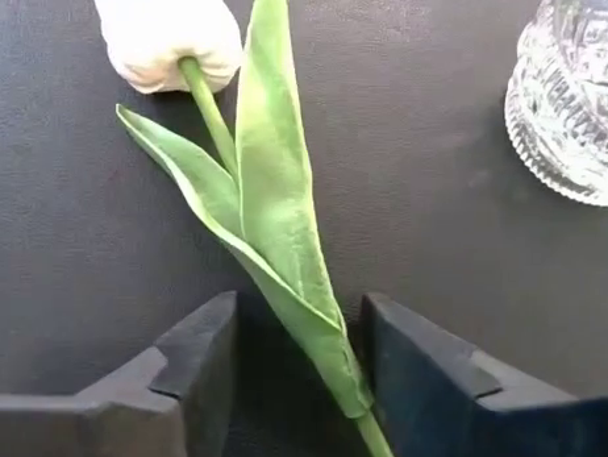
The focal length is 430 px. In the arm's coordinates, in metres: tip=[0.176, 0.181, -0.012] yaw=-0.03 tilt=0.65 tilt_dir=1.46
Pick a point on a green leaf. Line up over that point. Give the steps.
Green leaf: at (273, 160)
Where the gripper would land: (305, 315)
Error right in the picture ≈ -0.010 m
Error up in the picture ≈ 0.031 m
Picture right, in the arm's axes = (cos(yaw), sin(yaw)) = (cos(-0.03), sin(-0.03)) = (1.000, -0.030)
Picture up, in the arm's axes = (-sin(yaw), cos(yaw)) = (0.030, 1.000)
Move = error right · picture right + error up · picture up = -0.010 · (1.000, -0.030) + 0.031 · (0.030, 1.000) = (-0.009, 0.031) m
New position = tip + move = (0.176, 0.181) + (-0.009, 0.031) = (0.167, 0.212) m
Distance to move = √((-0.009)² + 0.031²) = 0.032 m
Lined up before the move (within 0.02 m)? 0.032 ≥ 0.02, so no
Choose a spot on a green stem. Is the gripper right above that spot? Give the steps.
Green stem: at (188, 65)
Where the gripper would land: (305, 315)
Error right in the picture ≈ -0.030 m
Error up in the picture ≈ 0.054 m
Picture right, in the arm's axes = (cos(yaw), sin(yaw)) = (cos(-0.03), sin(-0.03)) = (1.000, -0.030)
Picture up, in the arm's axes = (-sin(yaw), cos(yaw)) = (0.030, 1.000)
Move = error right · picture right + error up · picture up = -0.030 · (1.000, -0.030) + 0.054 · (0.030, 1.000) = (-0.028, 0.055) m
New position = tip + move = (0.176, 0.181) + (-0.028, 0.055) = (0.148, 0.236) m
Distance to move = √((-0.028)² + 0.055²) = 0.062 m
Lined up (within 0.02 m)? 0.062 ≥ 0.02, so no
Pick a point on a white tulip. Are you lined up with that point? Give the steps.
White tulip: at (155, 30)
Where the gripper would land: (305, 315)
Error right in the picture ≈ -0.036 m
Error up in the picture ≈ 0.058 m
Picture right, in the arm's axes = (cos(yaw), sin(yaw)) = (cos(-0.03), sin(-0.03)) = (1.000, -0.030)
Picture up, in the arm's axes = (-sin(yaw), cos(yaw)) = (0.030, 1.000)
Move = error right · picture right + error up · picture up = -0.036 · (1.000, -0.030) + 0.058 · (0.030, 1.000) = (-0.034, 0.059) m
New position = tip + move = (0.176, 0.181) + (-0.034, 0.059) = (0.142, 0.240) m
Distance to move = √((-0.034)² + 0.059²) = 0.068 m
Lined up (within 0.02 m)? 0.068 ≥ 0.02, so no
